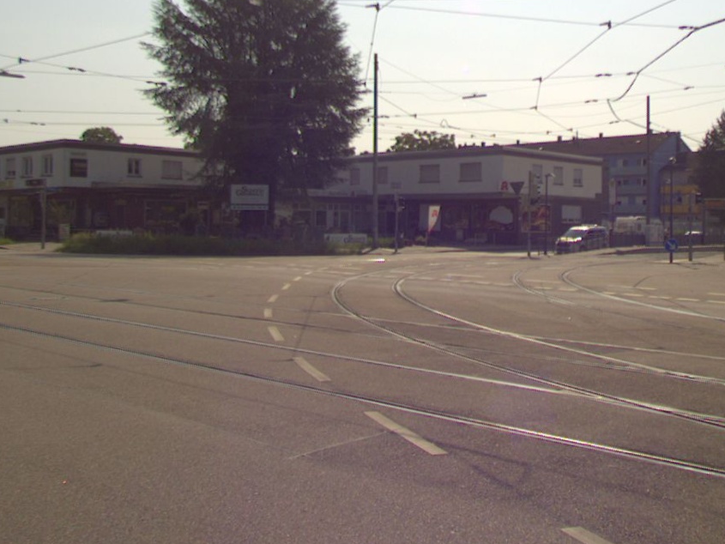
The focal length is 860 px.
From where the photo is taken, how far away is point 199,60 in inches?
2048

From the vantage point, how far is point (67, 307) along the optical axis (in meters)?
16.1

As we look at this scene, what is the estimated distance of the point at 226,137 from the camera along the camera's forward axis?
5409cm

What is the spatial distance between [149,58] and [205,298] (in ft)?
132

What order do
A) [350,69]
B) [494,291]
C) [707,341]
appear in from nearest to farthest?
[707,341]
[494,291]
[350,69]

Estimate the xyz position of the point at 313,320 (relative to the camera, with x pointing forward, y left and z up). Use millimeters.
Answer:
(14104, 764, -743)

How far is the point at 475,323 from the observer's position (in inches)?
534

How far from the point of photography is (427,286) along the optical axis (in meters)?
22.5

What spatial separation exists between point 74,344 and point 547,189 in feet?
187

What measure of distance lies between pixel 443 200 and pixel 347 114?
1130 centimetres

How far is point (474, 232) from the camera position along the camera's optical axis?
216 feet

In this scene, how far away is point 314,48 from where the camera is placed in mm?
56362

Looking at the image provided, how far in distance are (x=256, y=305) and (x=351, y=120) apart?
42.6 meters

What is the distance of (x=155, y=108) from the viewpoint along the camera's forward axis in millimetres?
55406

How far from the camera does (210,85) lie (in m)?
52.2

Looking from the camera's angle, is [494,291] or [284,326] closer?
[284,326]

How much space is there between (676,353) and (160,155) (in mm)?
60551

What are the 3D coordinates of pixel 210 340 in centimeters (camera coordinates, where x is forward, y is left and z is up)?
(1151, 195, -84)

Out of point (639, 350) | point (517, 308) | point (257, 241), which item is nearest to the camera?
point (639, 350)

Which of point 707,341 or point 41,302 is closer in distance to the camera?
point 707,341

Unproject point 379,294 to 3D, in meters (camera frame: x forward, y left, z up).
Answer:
(19.76, -0.42, -0.49)

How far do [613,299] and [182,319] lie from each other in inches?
378

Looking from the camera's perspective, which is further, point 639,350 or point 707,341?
point 707,341
